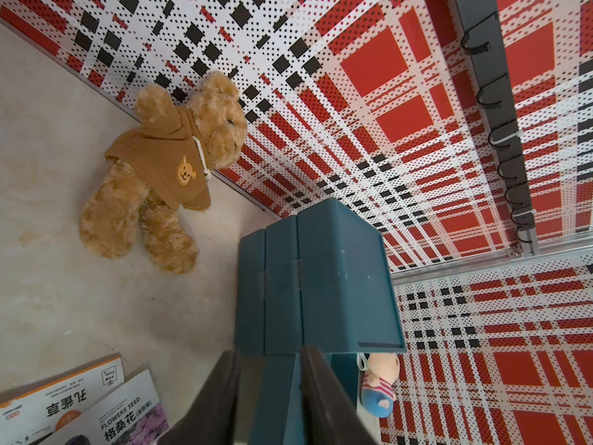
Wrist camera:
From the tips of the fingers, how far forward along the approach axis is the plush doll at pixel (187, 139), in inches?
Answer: around 12.1 in
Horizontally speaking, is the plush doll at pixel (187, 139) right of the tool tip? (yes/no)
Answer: no
